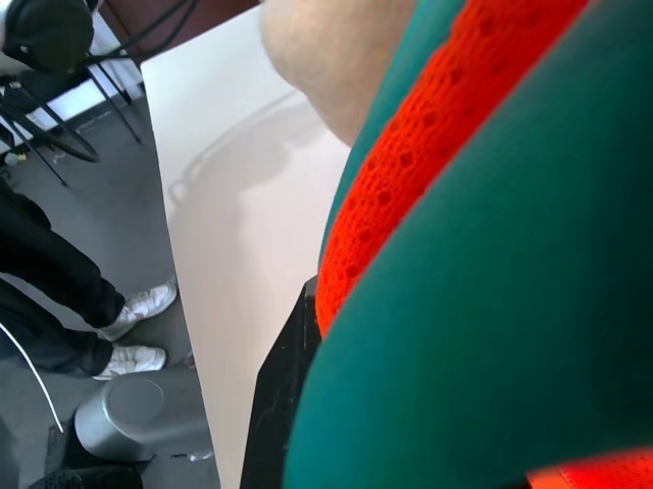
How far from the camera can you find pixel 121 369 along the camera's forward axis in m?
1.057

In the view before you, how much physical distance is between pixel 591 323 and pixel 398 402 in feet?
0.093

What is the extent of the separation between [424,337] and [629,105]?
0.130 ft

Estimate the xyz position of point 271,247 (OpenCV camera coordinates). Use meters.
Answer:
(-0.037, 0.002, 0.303)

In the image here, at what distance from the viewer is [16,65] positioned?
25.4 centimetres

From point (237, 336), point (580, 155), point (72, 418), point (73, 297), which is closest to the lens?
point (580, 155)

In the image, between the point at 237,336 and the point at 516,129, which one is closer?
the point at 516,129

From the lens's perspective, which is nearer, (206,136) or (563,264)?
(563,264)

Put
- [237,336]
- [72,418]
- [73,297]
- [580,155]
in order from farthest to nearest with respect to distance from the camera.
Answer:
1. [73,297]
2. [72,418]
3. [237,336]
4. [580,155]

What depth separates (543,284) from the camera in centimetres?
5.3

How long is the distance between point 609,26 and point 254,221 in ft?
0.940

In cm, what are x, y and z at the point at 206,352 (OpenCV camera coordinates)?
(-7.5, 7.1, 26.3)

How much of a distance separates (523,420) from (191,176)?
1.210 ft

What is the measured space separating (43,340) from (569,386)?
43.42 inches

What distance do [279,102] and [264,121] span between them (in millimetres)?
29

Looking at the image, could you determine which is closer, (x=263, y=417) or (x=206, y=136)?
(x=263, y=417)

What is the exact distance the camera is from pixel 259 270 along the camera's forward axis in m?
0.292

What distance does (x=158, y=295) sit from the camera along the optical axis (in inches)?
46.49

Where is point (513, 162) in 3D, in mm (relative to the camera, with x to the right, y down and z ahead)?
(25, -11, 52)

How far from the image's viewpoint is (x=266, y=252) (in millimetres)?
301

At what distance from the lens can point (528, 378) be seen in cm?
5.4

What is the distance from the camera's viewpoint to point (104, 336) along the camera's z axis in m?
1.110

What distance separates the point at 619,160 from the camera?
5.2 cm
